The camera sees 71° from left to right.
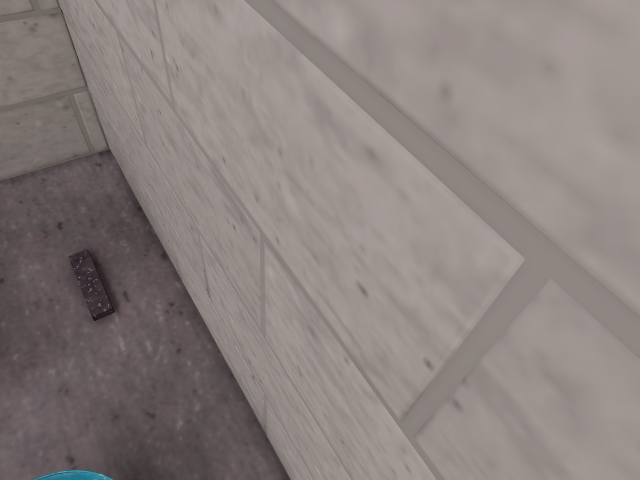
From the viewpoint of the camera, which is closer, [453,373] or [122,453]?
[453,373]

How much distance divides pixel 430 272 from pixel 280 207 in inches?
6.97

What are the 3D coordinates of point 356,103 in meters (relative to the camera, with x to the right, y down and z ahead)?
(0.019, -0.071, 0.236)

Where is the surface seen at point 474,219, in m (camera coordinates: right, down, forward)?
(0.066, -0.009, 0.195)

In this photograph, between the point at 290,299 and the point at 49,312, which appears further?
the point at 49,312

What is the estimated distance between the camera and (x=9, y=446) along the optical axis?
0.918m

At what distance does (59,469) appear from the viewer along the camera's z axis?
90.0cm

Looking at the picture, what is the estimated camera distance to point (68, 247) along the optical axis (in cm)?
123.3

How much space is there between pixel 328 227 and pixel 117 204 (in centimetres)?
119.7

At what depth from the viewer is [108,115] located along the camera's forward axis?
1165mm

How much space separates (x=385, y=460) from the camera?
0.403 meters

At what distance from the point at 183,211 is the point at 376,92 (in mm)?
616

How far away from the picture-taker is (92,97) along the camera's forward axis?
132.9cm

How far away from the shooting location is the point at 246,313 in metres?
0.669

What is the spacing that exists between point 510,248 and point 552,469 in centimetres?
11.5

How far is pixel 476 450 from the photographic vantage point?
0.267 metres

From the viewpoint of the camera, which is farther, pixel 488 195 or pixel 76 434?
pixel 76 434

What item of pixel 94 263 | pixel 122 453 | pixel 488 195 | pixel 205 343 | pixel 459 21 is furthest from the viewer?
pixel 94 263

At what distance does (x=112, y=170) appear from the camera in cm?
143.1

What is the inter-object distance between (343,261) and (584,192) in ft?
0.615

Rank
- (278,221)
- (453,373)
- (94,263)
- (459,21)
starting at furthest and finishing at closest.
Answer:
(94,263), (278,221), (453,373), (459,21)

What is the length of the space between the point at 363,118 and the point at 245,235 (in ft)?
0.990

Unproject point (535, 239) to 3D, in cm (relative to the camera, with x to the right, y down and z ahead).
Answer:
(8.2, 0.0, 17.3)
